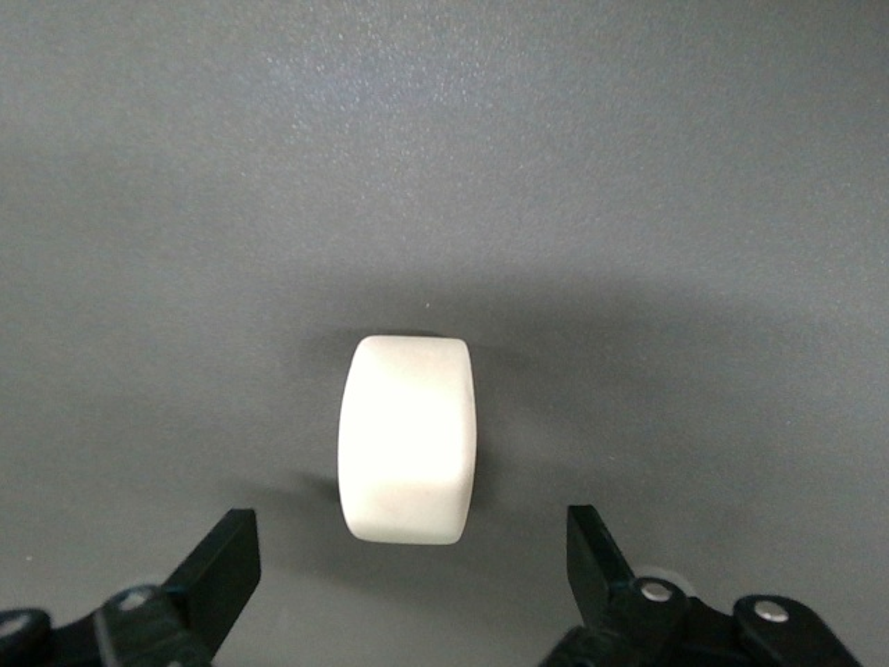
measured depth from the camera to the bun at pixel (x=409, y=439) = 13.3 centimetres
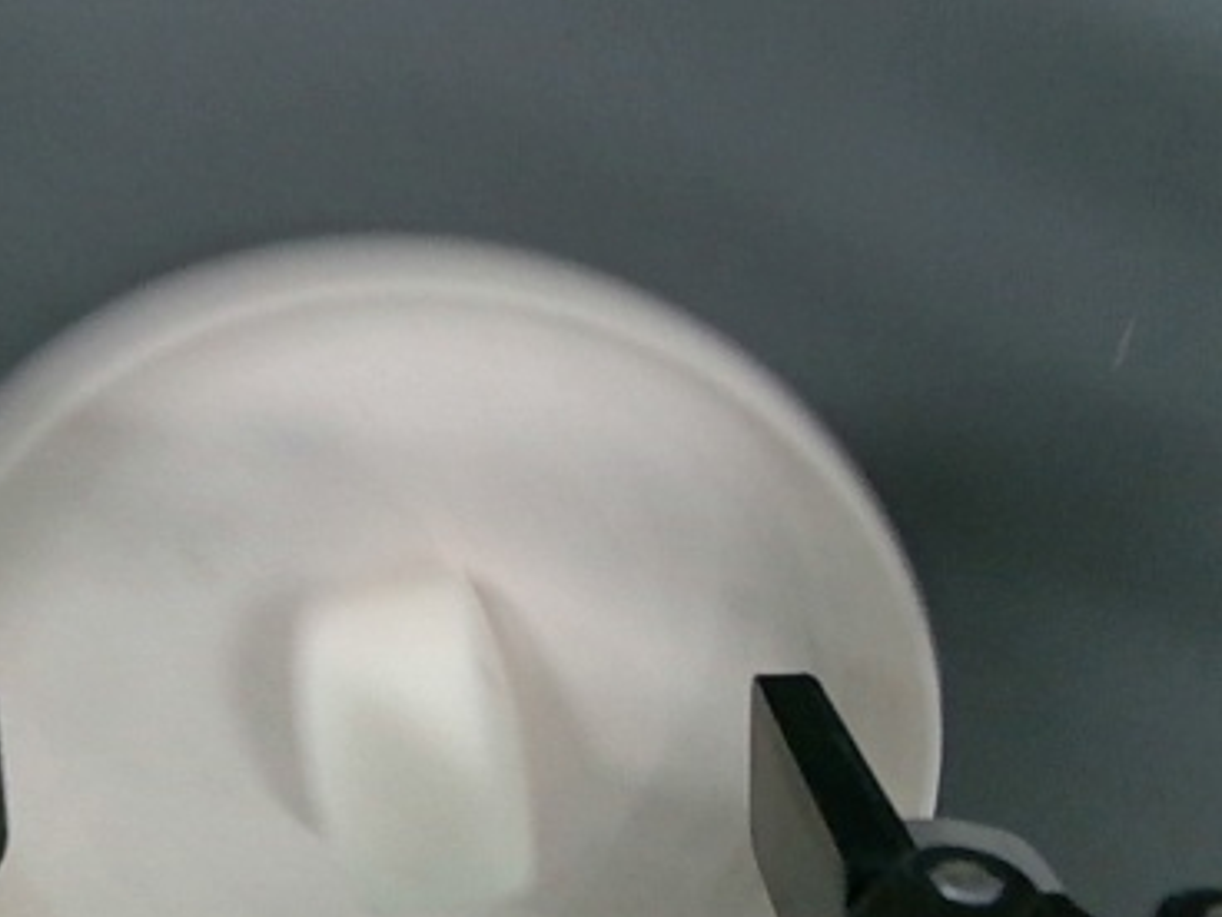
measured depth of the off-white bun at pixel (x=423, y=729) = 26.8 centimetres
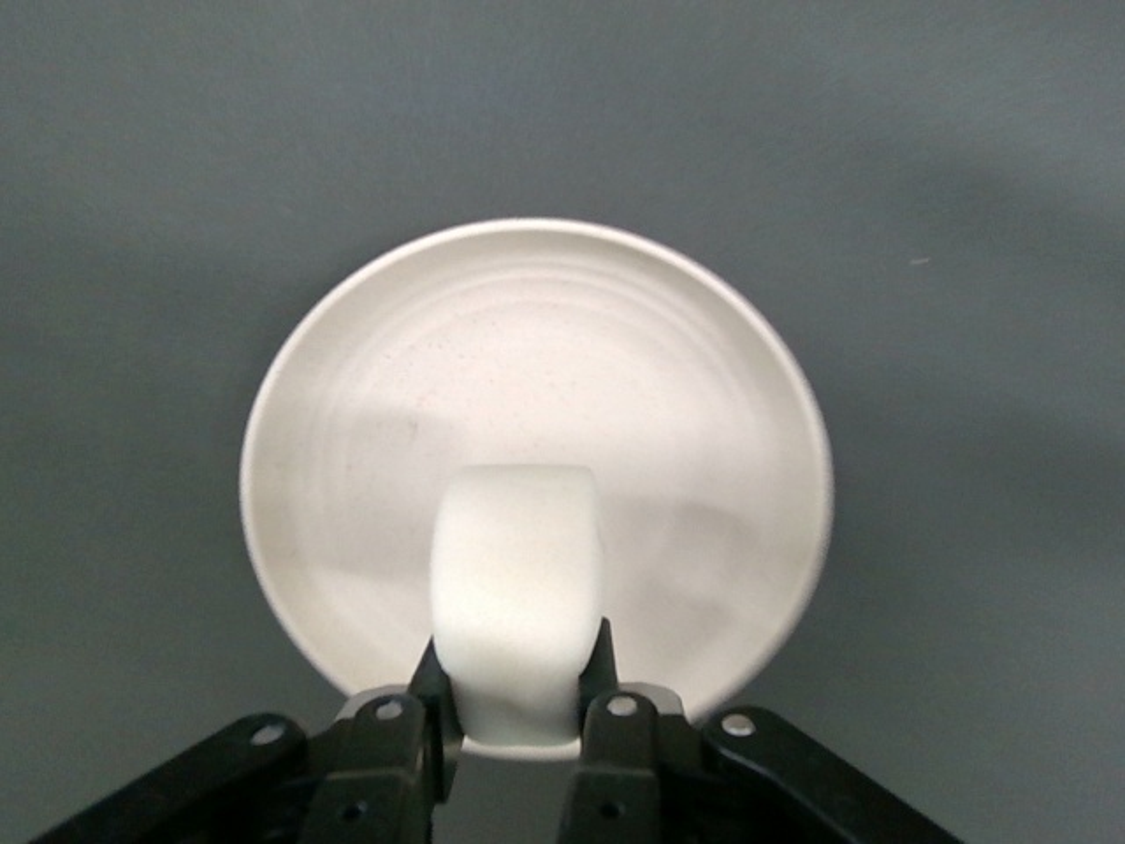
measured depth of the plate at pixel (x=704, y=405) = 24.3 centimetres
